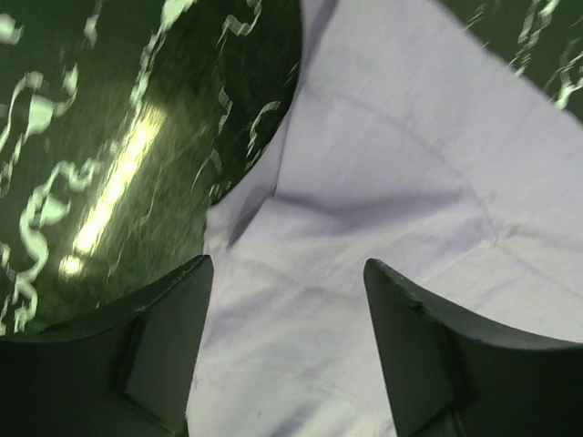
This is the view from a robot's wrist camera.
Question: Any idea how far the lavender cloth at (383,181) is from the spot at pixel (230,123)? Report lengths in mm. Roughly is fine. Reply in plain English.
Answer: Roughly 122 mm in a straight line.

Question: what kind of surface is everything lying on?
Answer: it's a shiny dark green surface with pale squiggly patterns on it.

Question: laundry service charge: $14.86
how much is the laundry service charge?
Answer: $14.86

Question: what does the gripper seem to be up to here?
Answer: it looks like it's about to grab or fold a piece of fabric.

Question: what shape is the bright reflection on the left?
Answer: it's a long, thin bar with a small separate spot at its lower end.

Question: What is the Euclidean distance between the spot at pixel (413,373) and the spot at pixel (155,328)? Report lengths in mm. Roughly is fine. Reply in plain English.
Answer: 67 mm or so.

